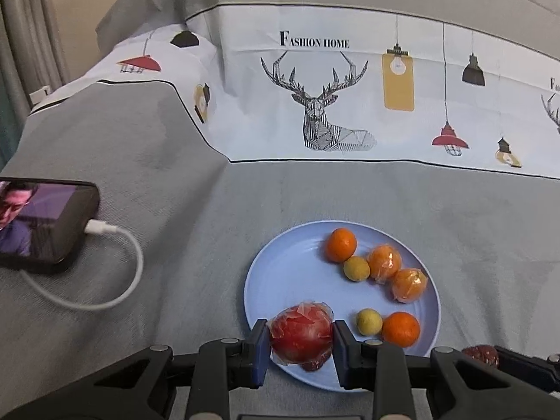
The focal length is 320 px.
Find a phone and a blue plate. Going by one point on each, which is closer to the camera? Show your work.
Phone: at (28, 224), depth ≈ 15.8 cm
Blue plate: at (291, 271), depth ≈ 34.3 cm
Depths: 15.8 < 34.3
Answer: phone
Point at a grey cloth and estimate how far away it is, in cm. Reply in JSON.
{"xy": [540, 267], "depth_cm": 37.2}
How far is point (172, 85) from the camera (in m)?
0.35
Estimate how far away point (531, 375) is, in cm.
14.5
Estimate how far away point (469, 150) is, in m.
0.54
